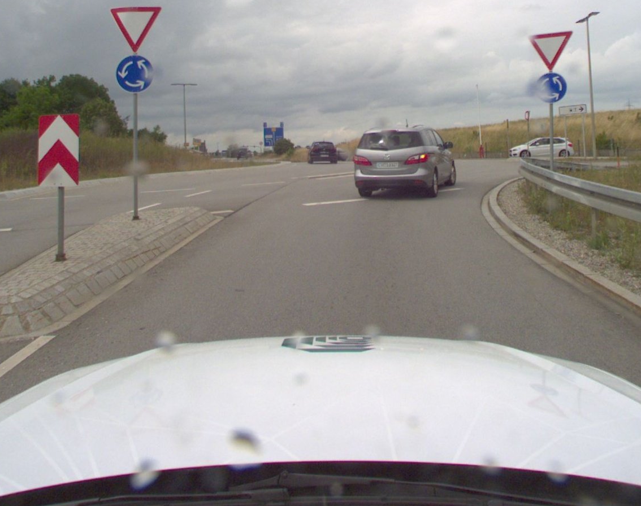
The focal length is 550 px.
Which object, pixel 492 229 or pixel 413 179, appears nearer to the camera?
pixel 492 229

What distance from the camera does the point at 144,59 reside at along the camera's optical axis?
26.5 ft

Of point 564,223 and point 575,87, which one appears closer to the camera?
point 564,223

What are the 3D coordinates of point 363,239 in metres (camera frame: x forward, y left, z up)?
(7.68, -0.61, 0.21)

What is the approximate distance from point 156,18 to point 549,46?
23.9ft

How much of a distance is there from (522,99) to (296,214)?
4986mm

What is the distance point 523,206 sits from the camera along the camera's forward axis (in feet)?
32.2

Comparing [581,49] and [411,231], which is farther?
[581,49]

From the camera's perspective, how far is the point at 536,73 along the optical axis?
10.5 meters

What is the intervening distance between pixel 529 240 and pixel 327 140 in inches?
1075

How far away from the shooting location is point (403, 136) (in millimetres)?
11095

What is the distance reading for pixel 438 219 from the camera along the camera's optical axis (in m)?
9.17

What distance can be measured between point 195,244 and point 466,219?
436 centimetres

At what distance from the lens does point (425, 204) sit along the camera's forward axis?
35.7 ft

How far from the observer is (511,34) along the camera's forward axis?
10.1 m

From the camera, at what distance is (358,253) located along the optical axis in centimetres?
677

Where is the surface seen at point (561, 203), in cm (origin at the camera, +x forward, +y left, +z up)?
(905, -396, 82)

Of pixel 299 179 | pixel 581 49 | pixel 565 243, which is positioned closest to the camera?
pixel 565 243

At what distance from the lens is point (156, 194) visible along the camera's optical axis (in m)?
14.6

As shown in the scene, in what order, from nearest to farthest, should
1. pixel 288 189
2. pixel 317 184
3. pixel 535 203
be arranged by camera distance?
1. pixel 535 203
2. pixel 288 189
3. pixel 317 184

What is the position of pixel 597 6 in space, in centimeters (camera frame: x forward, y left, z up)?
(964, -527, 455)

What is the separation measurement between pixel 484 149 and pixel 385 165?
34.4 m

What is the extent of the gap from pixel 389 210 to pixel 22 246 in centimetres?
594
